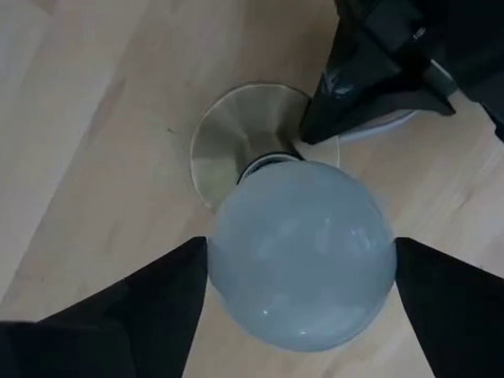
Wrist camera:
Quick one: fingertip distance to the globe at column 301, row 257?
1.2 cm in a straight line.
